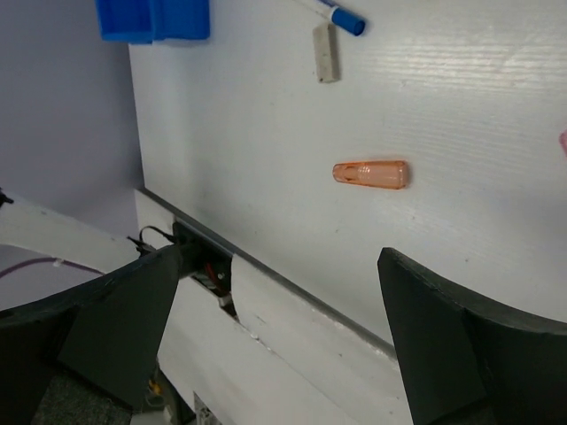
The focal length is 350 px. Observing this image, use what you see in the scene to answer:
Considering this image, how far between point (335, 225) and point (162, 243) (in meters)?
0.506

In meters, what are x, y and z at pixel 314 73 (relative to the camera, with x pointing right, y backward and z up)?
(0.026, -0.376, 0.147)

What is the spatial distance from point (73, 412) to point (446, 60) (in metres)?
0.313

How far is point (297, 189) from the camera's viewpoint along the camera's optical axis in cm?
44.1

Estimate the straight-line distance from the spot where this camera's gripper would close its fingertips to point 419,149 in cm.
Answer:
21.7

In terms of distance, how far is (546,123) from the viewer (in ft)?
0.792

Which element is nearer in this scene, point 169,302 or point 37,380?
point 37,380

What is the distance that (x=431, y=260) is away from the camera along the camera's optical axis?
0.331 m

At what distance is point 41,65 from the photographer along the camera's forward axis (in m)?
0.636

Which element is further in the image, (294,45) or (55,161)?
(55,161)

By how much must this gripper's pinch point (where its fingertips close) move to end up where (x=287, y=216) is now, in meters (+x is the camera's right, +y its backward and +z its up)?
(0.001, -0.318, 0.010)

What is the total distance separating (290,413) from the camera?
0.592 metres

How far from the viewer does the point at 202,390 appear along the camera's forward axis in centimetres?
87.1

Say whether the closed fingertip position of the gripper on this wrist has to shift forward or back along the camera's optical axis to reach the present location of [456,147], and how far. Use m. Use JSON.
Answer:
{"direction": "forward", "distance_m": 0.140}

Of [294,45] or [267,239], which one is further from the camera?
[267,239]

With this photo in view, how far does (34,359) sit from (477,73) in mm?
307

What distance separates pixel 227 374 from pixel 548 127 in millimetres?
718

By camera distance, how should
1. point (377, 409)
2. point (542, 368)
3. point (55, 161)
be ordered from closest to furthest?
point (542, 368), point (377, 409), point (55, 161)

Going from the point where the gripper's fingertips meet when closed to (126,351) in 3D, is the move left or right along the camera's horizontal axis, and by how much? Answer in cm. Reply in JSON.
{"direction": "left", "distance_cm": 4.3}

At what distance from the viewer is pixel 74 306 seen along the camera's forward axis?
0.269ft

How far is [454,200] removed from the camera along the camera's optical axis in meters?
0.302

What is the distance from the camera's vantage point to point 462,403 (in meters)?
0.077

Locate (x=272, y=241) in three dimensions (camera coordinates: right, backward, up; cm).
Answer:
(-2.7, -50.4, -4.5)

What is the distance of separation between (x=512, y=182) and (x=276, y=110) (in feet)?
0.890

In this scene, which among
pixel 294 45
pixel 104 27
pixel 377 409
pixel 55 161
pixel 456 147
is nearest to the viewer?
pixel 456 147

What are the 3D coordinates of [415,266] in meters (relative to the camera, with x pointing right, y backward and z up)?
(0.042, -0.117, -0.019)

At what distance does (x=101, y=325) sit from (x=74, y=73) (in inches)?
29.78
